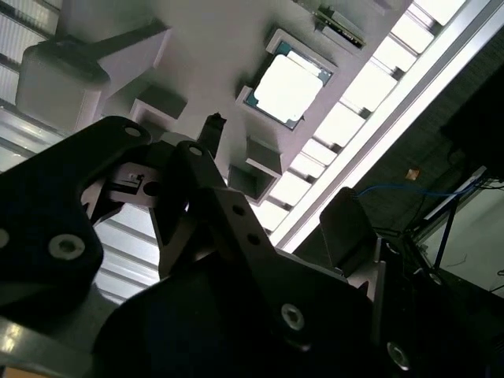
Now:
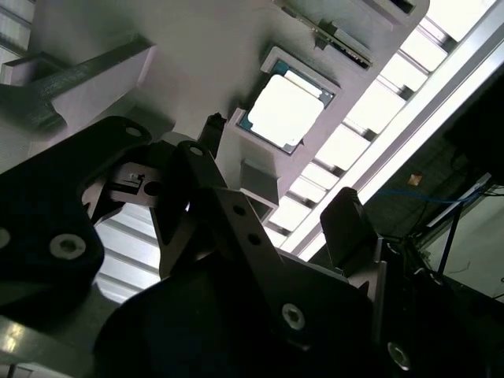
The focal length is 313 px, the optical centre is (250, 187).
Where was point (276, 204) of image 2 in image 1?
[279, 174]
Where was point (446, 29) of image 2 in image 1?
[432, 14]
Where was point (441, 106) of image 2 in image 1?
[429, 86]
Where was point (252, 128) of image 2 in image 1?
[257, 105]
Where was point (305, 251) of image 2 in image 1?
[305, 227]
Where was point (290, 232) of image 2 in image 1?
[291, 207]
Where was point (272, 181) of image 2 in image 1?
[276, 156]
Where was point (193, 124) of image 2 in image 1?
[203, 102]
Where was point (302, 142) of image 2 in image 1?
[302, 118]
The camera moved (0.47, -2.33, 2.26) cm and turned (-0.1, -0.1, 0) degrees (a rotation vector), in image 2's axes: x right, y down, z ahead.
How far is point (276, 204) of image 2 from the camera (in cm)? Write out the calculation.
Same point in image 1: (279, 174)
Lens distortion: small
Corrected for the turn = (279, 174) rotated by (0.1, 0.1, 0) degrees = (280, 173)
Parallax in y = 173 - 204 = -31 px
Pixels from centre = 173 - 187 = -14 px
Depth = (focal length × move down - pixels from centre × move ahead) / parallax = (313 × (-2.33) - (-14) × 2.26) / (-31) = (-729.29 - (-31.64)) / (-31) = -697.65 / (-31) = 22.5 cm
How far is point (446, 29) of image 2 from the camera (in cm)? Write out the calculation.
Same point in image 1: (432, 14)
Lens distortion: small
Corrected for the turn = (432, 14) rotated by (0.1, 0.1, 0) degrees = (433, 13)
Parallax in y = 13 - 29 = -16 px
Pixels from centre = 13 - 187 = -174 px
Depth = (focal length × move down - pixels from centre × move ahead) / parallax = (313 × (-2.33) - (-174) × 2.26) / (-16) = (-729.29 - (-393.24)) / (-16) = -336.05 / (-16) = 21.0 cm
